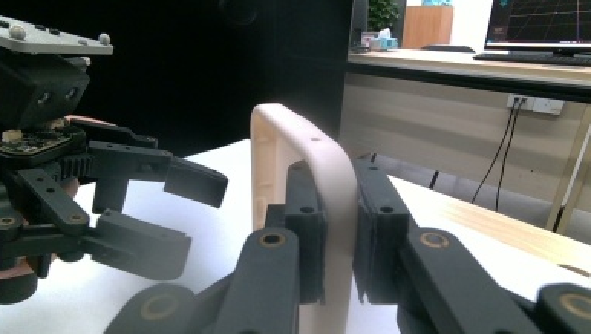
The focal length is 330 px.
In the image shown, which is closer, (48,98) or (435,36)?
(48,98)

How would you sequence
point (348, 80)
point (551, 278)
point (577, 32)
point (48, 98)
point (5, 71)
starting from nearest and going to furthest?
1. point (5, 71)
2. point (48, 98)
3. point (551, 278)
4. point (577, 32)
5. point (348, 80)

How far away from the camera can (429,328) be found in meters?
0.061

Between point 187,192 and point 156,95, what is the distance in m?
1.255

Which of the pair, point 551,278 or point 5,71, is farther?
point 551,278

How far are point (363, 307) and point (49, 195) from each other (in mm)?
238

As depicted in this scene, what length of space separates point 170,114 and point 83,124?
1266mm

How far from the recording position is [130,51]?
1.228 metres

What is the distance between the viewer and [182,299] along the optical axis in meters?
0.054

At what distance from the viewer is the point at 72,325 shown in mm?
270

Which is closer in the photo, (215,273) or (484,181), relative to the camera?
(215,273)

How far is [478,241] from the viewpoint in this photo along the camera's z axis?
1.178 ft

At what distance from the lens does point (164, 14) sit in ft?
4.206

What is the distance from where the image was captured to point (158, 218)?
41.9 centimetres

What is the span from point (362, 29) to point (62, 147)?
2189mm

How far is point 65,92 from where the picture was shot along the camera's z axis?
0.194 meters

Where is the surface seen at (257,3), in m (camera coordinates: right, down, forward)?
(-0.171, -0.752, 1.529)

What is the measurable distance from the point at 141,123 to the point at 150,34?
34.1 centimetres

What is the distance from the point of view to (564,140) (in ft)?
3.810

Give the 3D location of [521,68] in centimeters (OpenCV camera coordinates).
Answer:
(81.6, -35.7, 117.3)

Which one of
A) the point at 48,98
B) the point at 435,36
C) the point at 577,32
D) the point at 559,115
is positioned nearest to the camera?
the point at 48,98

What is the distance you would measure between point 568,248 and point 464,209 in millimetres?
121

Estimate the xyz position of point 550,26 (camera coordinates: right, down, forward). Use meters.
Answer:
(1.073, -0.590, 1.363)
